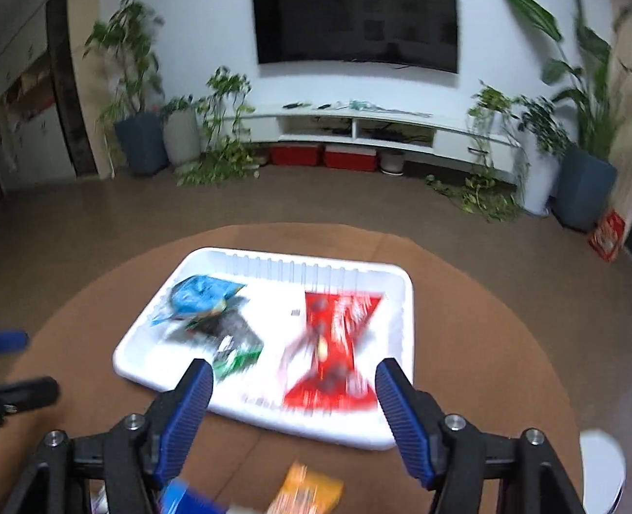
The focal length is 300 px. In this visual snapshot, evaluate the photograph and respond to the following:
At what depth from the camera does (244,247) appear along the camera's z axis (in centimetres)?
41.2

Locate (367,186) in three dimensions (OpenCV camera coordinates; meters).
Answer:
(0.302, -0.415, 1.694)

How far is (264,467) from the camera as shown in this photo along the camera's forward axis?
0.18 meters

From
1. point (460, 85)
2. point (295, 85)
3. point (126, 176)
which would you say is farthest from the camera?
point (126, 176)

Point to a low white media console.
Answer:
(390, 131)

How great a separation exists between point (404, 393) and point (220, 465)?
0.17 metres

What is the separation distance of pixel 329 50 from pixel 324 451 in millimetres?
1991

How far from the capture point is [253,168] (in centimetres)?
186.2

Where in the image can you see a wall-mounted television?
[355, 21]

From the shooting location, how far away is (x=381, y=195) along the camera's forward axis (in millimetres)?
1599

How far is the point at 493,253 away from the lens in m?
1.21

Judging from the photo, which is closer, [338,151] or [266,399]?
[266,399]

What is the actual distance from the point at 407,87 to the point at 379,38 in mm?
358

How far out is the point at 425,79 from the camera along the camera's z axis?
1.54m

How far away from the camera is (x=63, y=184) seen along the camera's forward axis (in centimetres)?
223.3

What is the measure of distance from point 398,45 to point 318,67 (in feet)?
1.73

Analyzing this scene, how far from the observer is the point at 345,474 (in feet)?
0.56

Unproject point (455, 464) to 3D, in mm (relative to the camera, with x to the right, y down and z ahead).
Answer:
(34, 47, 52)

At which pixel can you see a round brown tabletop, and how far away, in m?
(487, 338), 0.272 m

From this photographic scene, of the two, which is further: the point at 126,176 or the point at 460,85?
the point at 126,176
